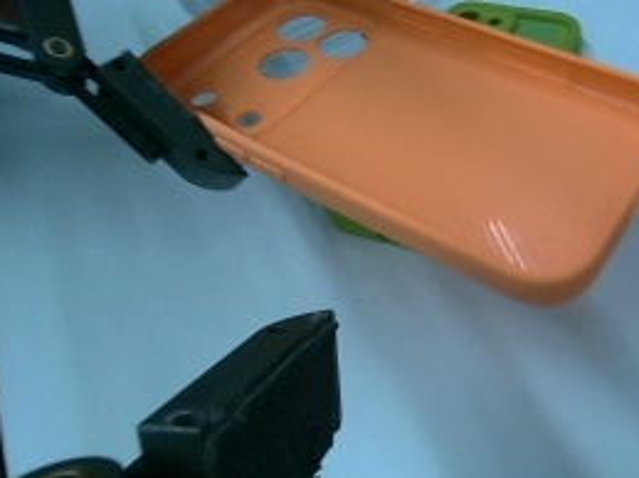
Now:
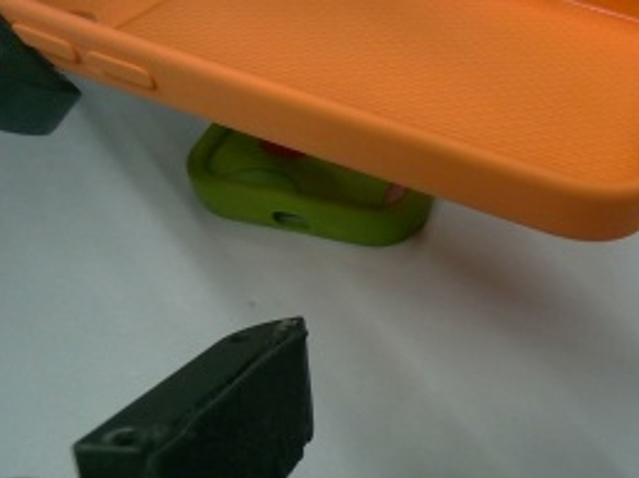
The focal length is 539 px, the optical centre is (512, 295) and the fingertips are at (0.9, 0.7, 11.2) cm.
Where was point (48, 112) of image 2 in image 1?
[230, 183]
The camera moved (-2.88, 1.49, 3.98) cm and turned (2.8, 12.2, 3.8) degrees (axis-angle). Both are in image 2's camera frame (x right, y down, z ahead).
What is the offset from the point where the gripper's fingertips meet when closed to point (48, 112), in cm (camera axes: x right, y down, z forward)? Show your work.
In image 1: (230, 183)
Lens distortion: small
Without the rotation = (230, 183) rotated by (-2.8, -12.2, -3.8) degrees = (59, 221)
Disparity in y = 221 - 112 = 109 px
Pixels from centre = 221 - 295 = -74 px
Depth = (focal length × move down - pixels from centre × move ahead) / disparity = (539 × 1.49 - (-74) × 3.98) / 109 = (803.11 - (-294.52)) / 109 = 1097.63 / 109 = 10.1 cm
Right of the camera = (x - centre x) × depth / focal length = (48 - 512) × 10.1 / 539 = -8.7 cm
Down from the camera = (y - centre y) × depth / focal length = (112 - 295) × 10.1 / 539 = -3.4 cm
Offset = (right, down, depth) - fingertips = (-8.7, -3.4, 10.1) - (0.9, 0.7, 11.2) = (-9.6, -4.1, -1.1) cm
Between the fingers? no
